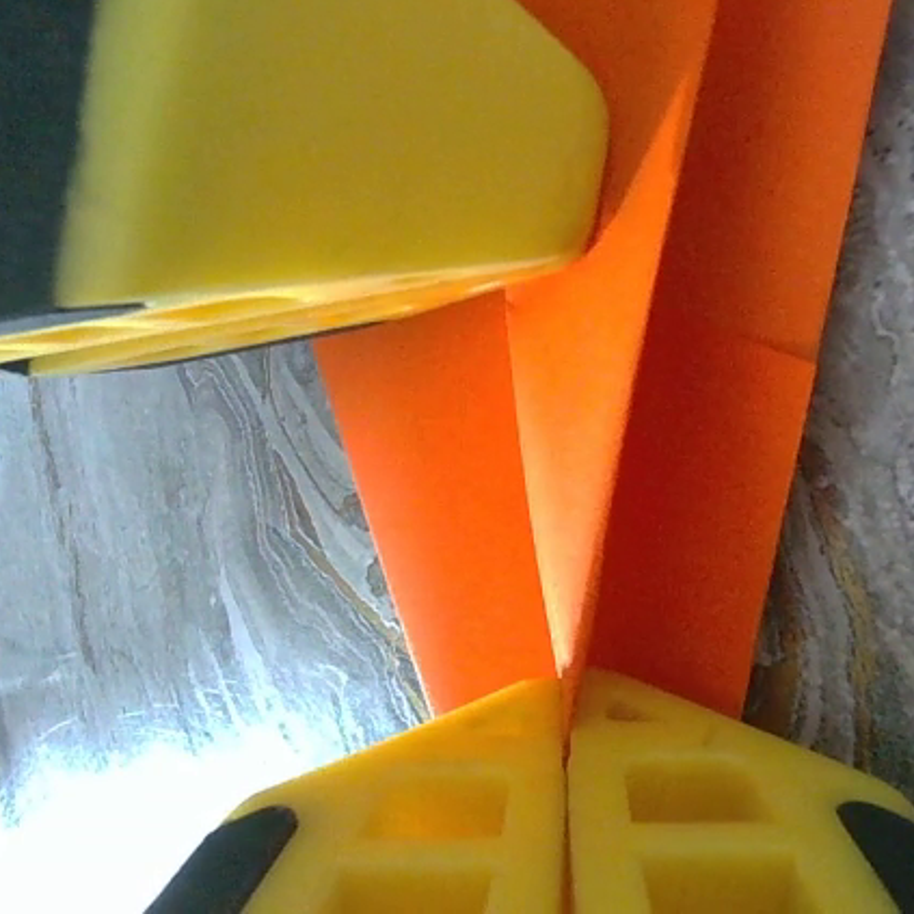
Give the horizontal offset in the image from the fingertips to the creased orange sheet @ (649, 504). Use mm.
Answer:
8 millimetres to the right
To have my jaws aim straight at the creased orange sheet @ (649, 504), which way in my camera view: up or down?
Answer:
up
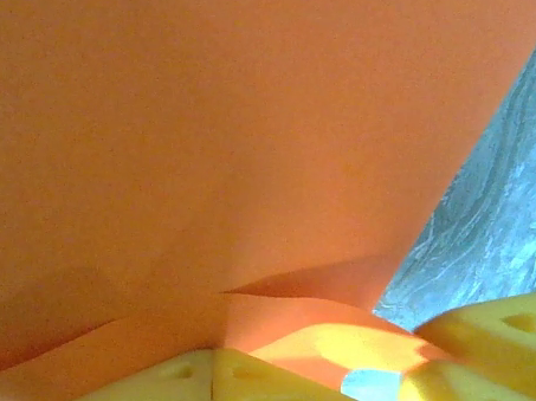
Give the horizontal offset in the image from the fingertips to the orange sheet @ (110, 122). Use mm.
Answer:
11 millimetres to the left
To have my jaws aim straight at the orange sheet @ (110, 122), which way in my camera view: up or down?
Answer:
up
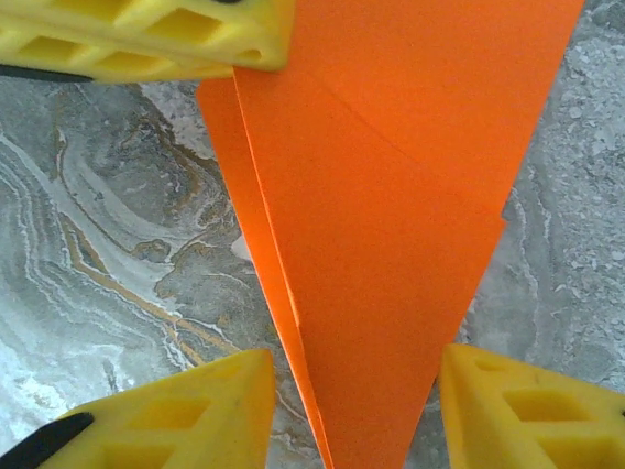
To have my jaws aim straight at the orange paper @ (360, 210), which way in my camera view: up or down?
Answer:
up
